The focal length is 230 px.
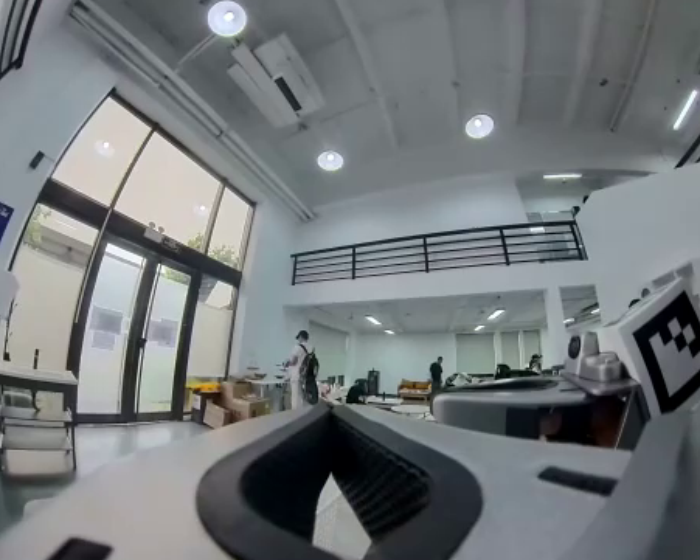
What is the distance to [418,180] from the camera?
5042 mm

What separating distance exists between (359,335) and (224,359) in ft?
17.334

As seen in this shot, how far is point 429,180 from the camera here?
196.41 inches

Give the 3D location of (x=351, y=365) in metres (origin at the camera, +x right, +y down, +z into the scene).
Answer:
(0.079, 2.994, 7.879)

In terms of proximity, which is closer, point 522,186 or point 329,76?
point 329,76

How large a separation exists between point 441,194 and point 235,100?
4461 mm

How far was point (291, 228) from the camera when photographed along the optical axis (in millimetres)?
5406

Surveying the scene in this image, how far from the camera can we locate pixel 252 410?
300.0 centimetres

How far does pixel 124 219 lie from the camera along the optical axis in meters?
2.137

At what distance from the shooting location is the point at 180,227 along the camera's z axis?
2978 millimetres

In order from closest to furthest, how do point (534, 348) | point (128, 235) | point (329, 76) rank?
point (128, 235) → point (329, 76) → point (534, 348)

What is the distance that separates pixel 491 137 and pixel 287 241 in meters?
5.092

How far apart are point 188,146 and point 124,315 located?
9.084 ft

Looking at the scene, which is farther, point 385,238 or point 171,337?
point 385,238

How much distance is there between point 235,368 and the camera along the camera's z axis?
3594 millimetres

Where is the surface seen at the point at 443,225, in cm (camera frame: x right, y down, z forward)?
(187.2, -110.0, 454.7)

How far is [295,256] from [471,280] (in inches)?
145.53

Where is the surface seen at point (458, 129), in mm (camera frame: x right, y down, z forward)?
(2279, -3129, 4252)

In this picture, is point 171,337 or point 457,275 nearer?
point 171,337

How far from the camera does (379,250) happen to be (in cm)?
465.4

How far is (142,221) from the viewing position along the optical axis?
7.818ft

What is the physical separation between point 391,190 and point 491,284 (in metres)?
2.980

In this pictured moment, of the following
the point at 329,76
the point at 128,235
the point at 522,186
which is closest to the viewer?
the point at 128,235
